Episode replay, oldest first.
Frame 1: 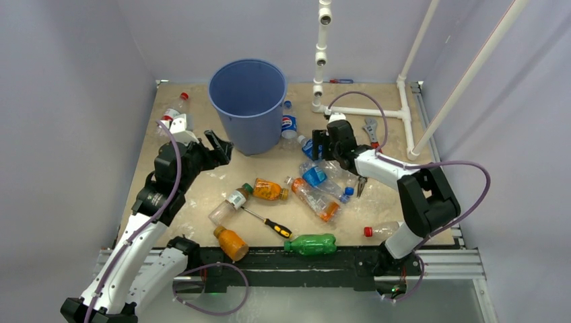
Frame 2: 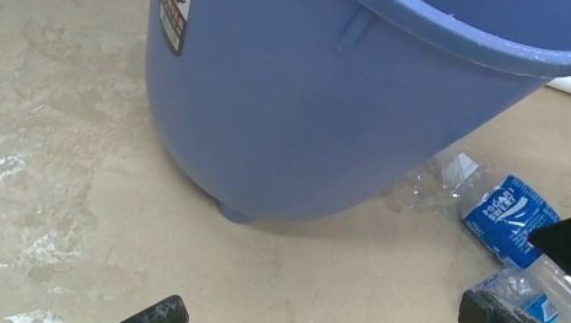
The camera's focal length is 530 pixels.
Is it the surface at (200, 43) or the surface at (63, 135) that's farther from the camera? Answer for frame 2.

surface at (63, 135)

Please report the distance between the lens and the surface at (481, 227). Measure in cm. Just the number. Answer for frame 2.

45.6

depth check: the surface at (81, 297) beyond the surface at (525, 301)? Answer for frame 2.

No

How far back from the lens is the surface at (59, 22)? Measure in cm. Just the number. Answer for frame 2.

43.9

